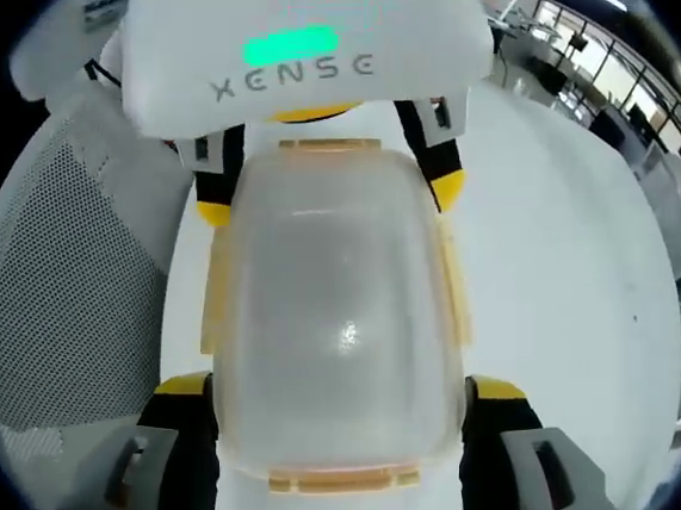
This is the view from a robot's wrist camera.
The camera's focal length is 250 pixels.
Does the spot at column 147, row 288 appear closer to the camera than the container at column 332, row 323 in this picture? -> no
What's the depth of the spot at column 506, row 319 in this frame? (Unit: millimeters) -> Roughly 173 mm from the viewpoint.
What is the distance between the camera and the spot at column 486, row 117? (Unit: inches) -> It's roughly 11.8 in from the lens.
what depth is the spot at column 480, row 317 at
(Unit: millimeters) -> It's roughly 174 mm from the lens.
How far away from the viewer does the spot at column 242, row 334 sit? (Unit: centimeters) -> It's about 10.4 cm away.
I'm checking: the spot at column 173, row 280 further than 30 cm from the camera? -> no
